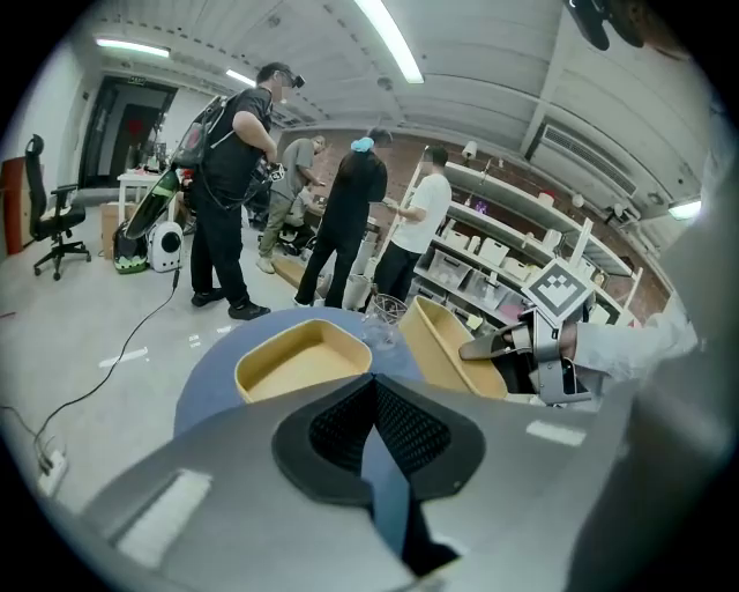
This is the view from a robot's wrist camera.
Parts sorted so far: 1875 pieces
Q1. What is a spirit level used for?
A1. It is used to check whether a surface is perfectly horizontal or vertical.

Q2. Looking at this photo, what's the depth of point (364,214) (cm)? Reply in plain English.
A2. Looks like 122 cm.

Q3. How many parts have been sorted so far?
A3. 1875 pieces

Q4. Along the camera's depth axis, how much farther is point (260,200) than point (430,139) (cm)? Reply in plain English.
A4. I'd say 61 cm.

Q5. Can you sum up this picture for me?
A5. A wide-angle view from a gripper shows a round table with yellow containers and a glass-like object, while four people stand in a workshop lined with shelves.

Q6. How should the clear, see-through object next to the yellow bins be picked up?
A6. Grip it gently and slowly, as it looks like it could be fragile.

Q7. Relative to the camera, is point (316,259) nearer than the flat container at (304,356)? (yes/no)
A7. no

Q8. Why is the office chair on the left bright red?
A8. The office chair on the left is actually black, not bright red.

